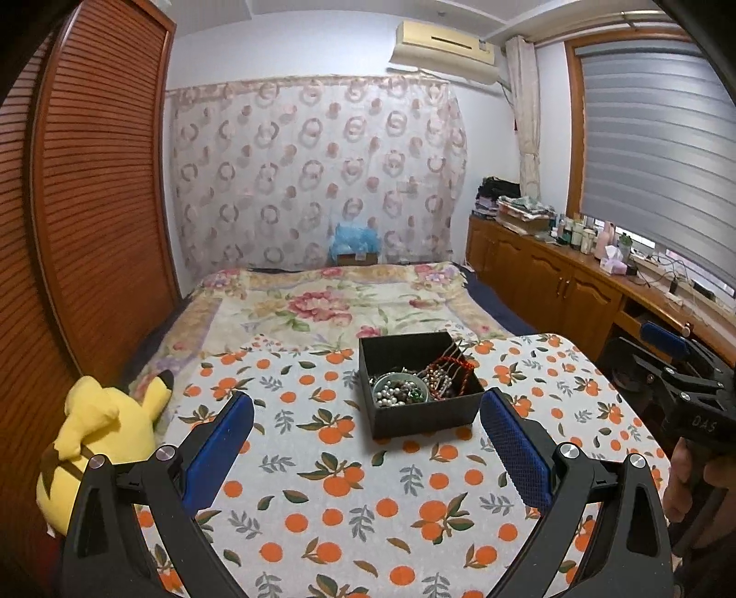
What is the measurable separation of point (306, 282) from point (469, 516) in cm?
130.7

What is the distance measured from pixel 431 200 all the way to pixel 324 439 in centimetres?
215.0

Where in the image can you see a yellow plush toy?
[98, 441]

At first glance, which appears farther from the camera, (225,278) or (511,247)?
(511,247)

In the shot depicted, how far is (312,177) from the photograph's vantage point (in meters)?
1.901

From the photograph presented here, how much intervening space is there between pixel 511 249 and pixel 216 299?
183.9 centimetres

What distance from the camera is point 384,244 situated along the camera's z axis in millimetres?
2234

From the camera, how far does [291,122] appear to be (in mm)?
1666

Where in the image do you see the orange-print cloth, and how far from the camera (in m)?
[321, 496], 0.236 m

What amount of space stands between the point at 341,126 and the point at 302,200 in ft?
2.110

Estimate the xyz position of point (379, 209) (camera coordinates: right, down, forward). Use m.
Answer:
(0.090, -0.811, 2.118)

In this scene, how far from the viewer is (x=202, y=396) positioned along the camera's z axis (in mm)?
339

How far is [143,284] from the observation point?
86.0 cm

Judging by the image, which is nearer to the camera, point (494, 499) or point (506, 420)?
point (506, 420)

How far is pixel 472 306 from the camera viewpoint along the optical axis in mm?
1233

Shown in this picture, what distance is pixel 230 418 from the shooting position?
89mm

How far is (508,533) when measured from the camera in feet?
0.612

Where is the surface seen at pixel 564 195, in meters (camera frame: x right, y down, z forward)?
(1.455, -0.872, 1.591)

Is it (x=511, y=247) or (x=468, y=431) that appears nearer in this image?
(x=468, y=431)
